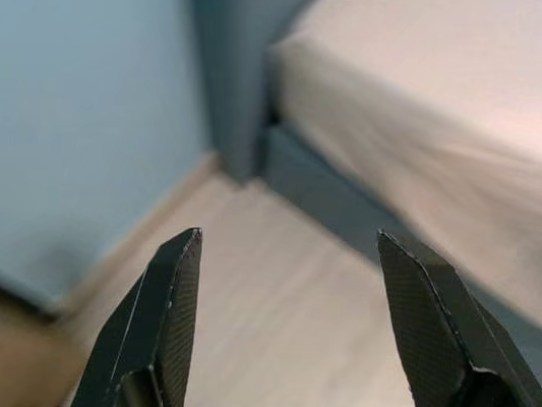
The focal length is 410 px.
[INFO] the spot at pixel <268, 181> depth from viewpoint (centimeters): 95.4
[INFO] depth reading for the spot at pixel <145, 341> (centimeters): 7.1
[INFO] true distance the spot at pixel <473, 147> to the spot at pixel <339, 156> (centimeters): 24.0
